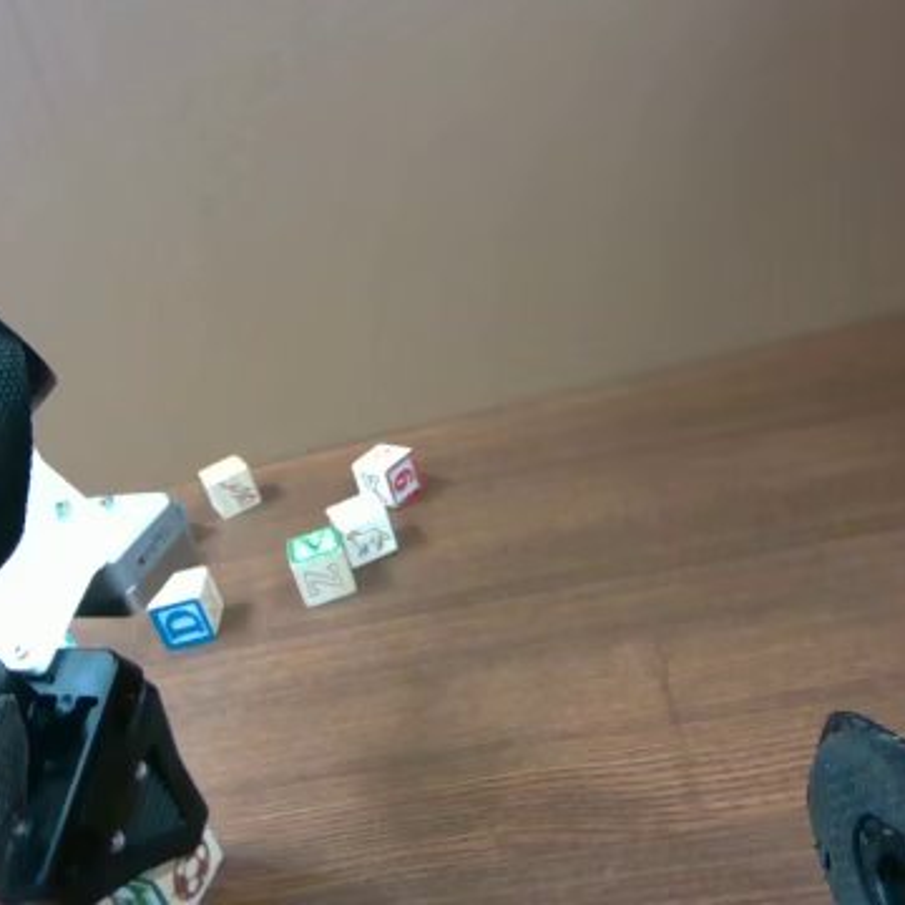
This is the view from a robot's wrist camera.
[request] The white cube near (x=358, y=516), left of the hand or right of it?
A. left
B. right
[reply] A
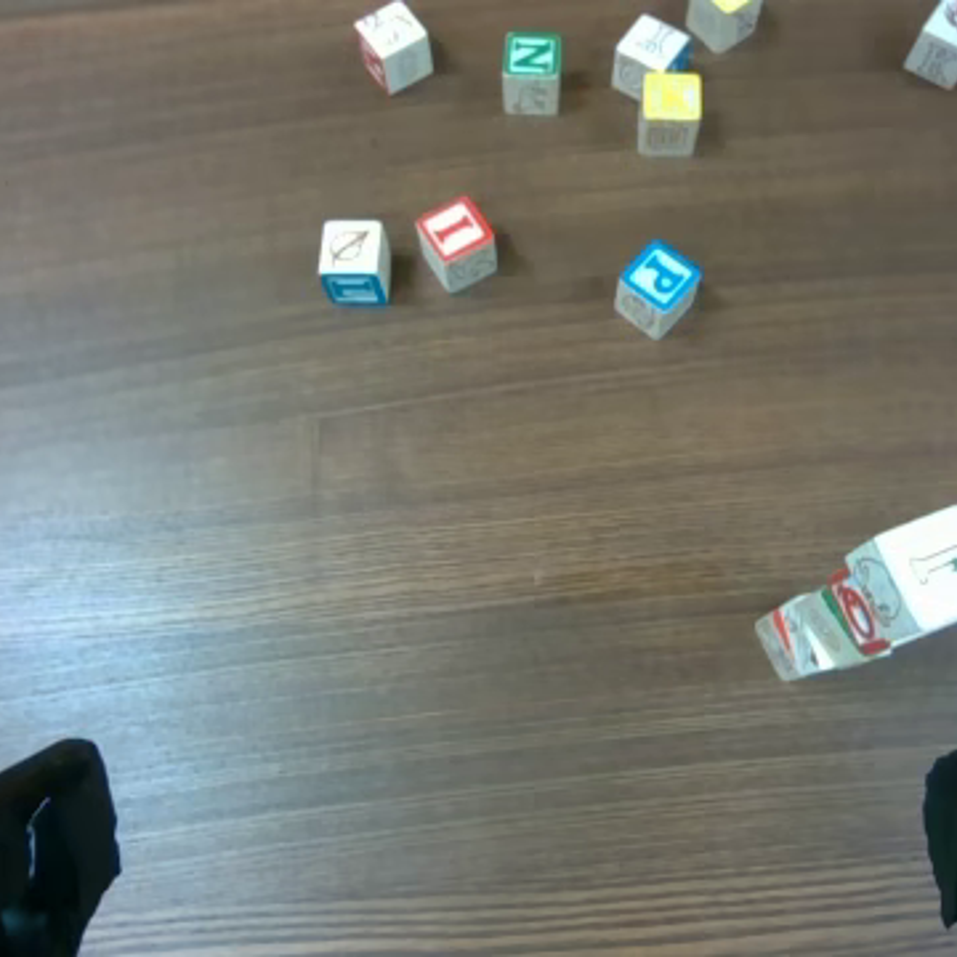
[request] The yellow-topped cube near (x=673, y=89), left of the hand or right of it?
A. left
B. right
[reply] B
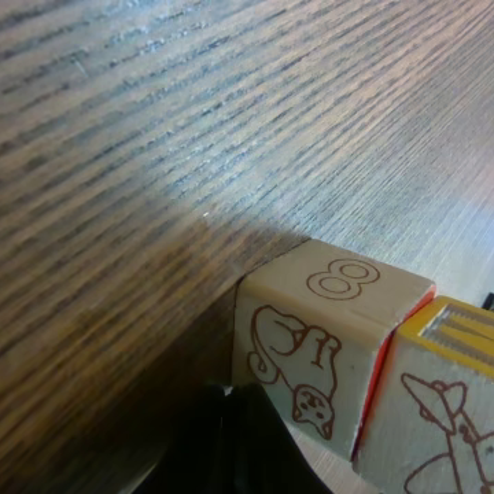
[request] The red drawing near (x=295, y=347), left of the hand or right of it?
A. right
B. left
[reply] A
